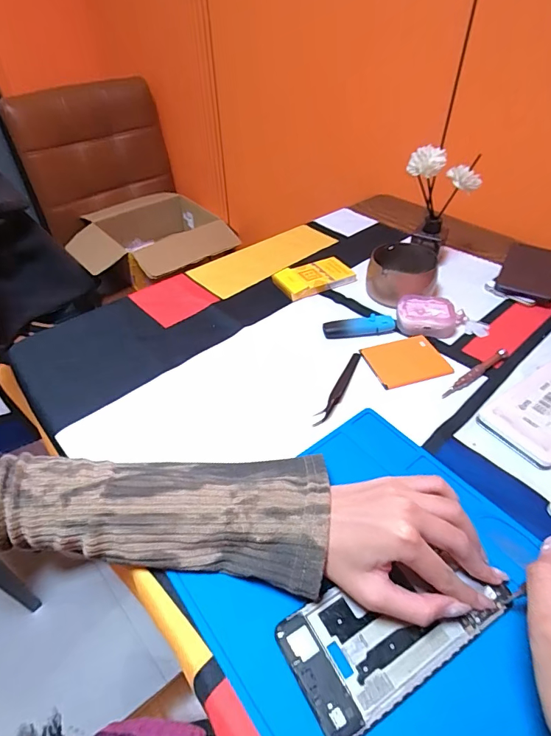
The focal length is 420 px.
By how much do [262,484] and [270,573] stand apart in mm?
59

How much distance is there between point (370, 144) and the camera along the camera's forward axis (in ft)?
4.51

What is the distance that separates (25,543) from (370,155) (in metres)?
1.48

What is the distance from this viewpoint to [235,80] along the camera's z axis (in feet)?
3.61

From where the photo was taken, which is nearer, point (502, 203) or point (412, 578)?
point (412, 578)

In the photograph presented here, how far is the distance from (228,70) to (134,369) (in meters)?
0.97

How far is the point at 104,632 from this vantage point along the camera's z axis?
95.0 centimetres

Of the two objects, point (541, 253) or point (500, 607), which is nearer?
point (500, 607)

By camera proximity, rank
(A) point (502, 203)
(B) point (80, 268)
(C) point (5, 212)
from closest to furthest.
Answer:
(A) point (502, 203) < (C) point (5, 212) < (B) point (80, 268)

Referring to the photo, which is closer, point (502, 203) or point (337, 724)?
point (337, 724)

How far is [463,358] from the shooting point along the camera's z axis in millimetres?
467

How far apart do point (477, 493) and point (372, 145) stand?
1.36 m

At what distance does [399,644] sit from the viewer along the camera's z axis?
26.6 cm

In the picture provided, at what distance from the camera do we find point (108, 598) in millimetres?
990

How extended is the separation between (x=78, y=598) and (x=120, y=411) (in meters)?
0.81

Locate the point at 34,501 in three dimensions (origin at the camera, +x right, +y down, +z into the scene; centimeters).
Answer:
(-17.1, 9.4, 29.8)

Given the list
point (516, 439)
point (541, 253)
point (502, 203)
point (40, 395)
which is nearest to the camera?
point (516, 439)

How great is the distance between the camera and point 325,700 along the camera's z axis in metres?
0.24

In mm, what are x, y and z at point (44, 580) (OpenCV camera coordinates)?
(-558, 513, 1013)

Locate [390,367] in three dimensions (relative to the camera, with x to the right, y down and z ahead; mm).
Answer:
(124, 0, 452)

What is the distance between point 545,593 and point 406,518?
7.6 centimetres

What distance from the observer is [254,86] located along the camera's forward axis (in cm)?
112.5

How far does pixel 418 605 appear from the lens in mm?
257
